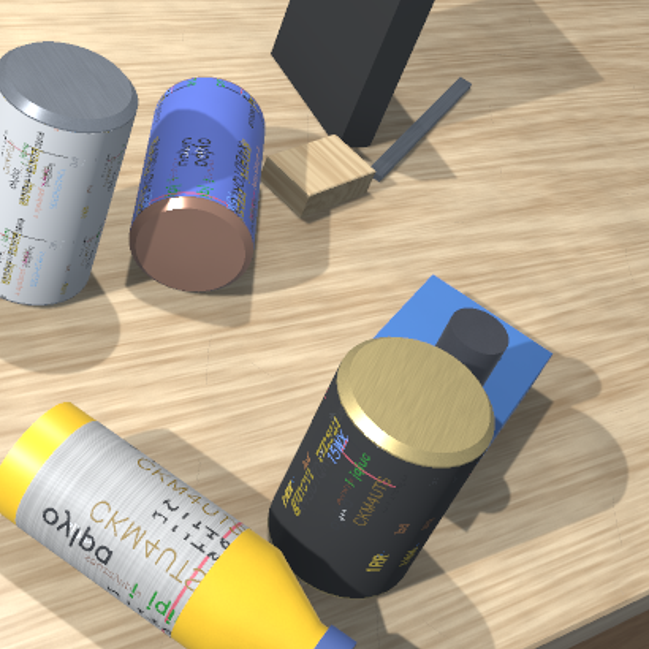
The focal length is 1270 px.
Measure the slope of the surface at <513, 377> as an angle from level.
0 deg
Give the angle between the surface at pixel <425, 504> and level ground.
90 deg
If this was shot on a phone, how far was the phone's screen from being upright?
41 deg
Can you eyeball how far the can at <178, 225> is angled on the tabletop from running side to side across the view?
89 deg
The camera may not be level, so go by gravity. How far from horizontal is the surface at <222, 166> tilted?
9 deg
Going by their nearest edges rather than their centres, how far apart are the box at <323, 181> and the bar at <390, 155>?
16 mm
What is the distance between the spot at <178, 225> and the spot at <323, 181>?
146 mm
